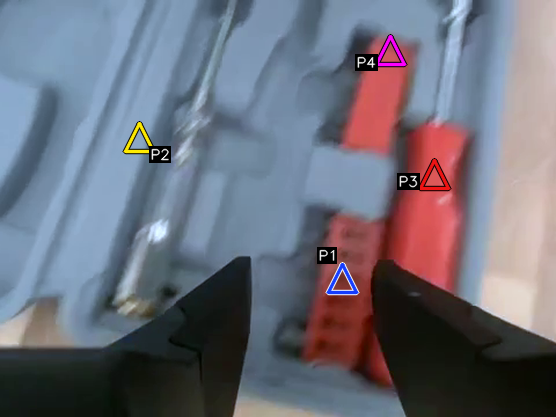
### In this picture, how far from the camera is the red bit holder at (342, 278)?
12.6 cm

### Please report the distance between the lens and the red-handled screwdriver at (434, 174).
13.1 cm

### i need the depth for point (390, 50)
14.4 cm

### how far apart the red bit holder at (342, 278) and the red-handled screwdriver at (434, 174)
4.9 cm

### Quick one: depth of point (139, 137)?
12.0 cm

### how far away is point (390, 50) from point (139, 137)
9.9 cm

